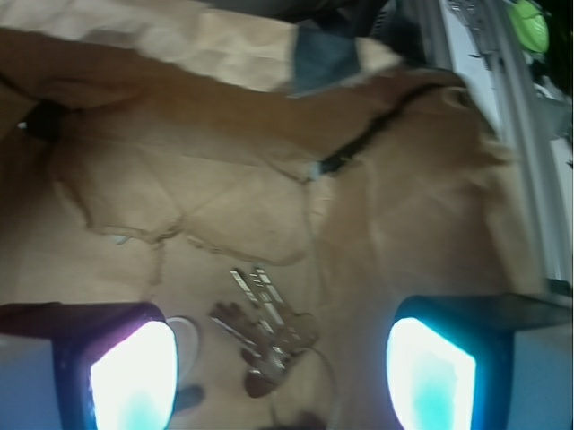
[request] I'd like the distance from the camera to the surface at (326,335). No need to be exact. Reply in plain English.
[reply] Depth: 17 cm.
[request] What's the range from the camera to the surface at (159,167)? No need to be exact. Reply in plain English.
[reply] 17 cm from the camera.
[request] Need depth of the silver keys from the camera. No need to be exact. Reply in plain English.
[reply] It's about 16 cm away.
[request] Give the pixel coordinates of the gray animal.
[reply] The camera can't see the gray animal from here.
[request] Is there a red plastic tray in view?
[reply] No
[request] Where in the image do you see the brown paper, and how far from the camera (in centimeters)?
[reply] (225,206), 18 cm
